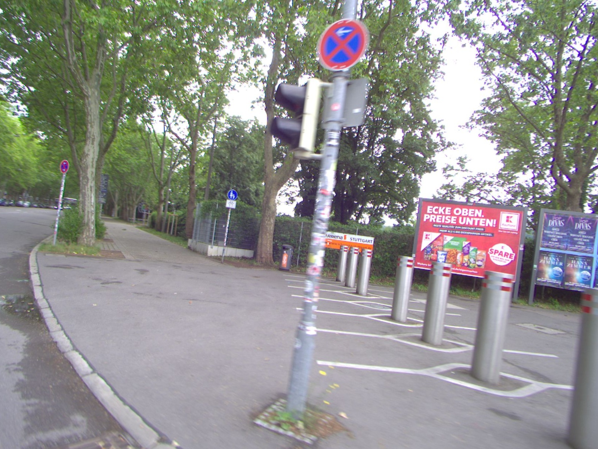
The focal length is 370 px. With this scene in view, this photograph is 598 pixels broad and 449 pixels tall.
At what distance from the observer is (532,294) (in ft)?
46.0

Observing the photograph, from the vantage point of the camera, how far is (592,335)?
889cm

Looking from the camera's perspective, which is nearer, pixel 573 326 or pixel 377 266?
pixel 573 326

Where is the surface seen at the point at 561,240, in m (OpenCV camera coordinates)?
(9.53, 0.58, 14.03)

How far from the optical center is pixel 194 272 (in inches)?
423

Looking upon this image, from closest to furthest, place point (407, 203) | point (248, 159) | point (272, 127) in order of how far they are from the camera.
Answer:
point (272, 127) < point (407, 203) < point (248, 159)

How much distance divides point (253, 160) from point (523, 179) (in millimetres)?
31203

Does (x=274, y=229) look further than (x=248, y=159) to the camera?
No

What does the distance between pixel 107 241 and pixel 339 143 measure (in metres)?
19.2

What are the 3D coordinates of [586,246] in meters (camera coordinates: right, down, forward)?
(10.34, 0.77, 13.92)

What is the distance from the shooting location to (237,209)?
18.6m

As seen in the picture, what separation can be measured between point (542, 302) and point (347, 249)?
7.95 metres

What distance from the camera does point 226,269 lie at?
12.7 metres

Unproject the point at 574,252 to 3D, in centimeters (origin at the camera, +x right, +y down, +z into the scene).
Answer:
(995, 99, 1396)

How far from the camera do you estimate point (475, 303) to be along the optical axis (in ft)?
39.7

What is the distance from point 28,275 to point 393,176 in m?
22.3

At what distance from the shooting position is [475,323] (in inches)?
332

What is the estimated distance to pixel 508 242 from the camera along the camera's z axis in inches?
564

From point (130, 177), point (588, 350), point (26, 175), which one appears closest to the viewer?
point (588, 350)

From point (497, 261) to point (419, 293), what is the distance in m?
3.63

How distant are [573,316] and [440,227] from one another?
494cm

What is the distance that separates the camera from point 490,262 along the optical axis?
14.4 meters

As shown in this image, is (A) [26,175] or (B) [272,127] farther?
(A) [26,175]
